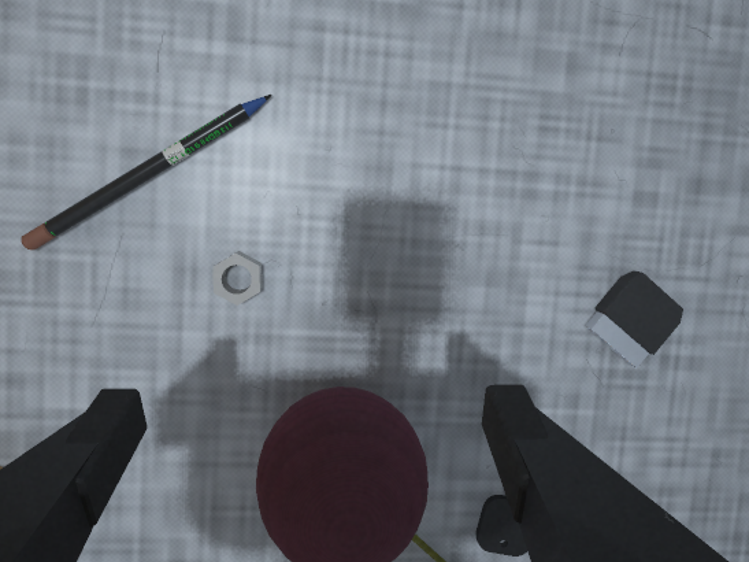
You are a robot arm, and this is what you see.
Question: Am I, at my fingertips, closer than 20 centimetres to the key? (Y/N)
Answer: Y

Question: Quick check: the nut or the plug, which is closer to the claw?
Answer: The jaws are nearer to one of the nut and the plug, namely the nut.

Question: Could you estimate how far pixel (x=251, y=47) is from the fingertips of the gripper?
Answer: The gap between the jaw tips and pixel (x=251, y=47) is about 15.4 centimetres.

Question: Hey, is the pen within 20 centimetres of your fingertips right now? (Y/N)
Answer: Y

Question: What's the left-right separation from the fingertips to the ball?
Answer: The left-right offset of the ball with respect to the end effector is 0.6 centimetres right.

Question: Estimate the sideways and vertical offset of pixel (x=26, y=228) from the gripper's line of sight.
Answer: The sideways and vertical offset from the gripper's axis to pixel (x=26, y=228) is 12.7 centimetres left and 0.8 centimetres up.

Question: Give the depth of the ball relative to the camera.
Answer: The range from the camera to the ball is 15.7 centimetres.

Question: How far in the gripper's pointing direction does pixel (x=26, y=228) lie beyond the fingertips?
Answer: Moving straight along its axis, the tool tip reaches the level of pixel (x=26, y=228) after 9.7 centimetres.

